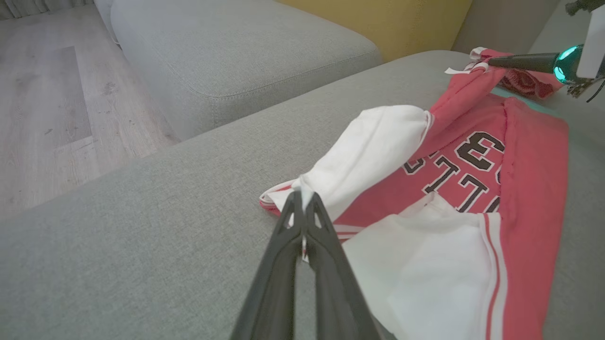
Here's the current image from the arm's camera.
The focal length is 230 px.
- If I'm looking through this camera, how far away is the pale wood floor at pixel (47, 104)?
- roughly 97.9 cm
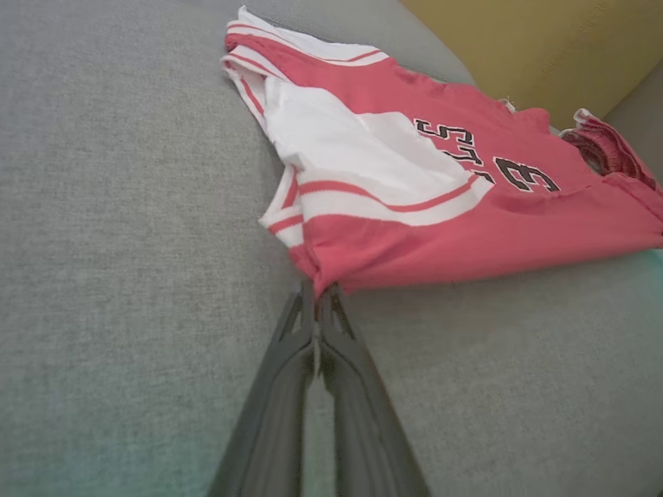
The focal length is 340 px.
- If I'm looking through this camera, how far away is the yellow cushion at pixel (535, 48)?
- roughly 68.4 cm
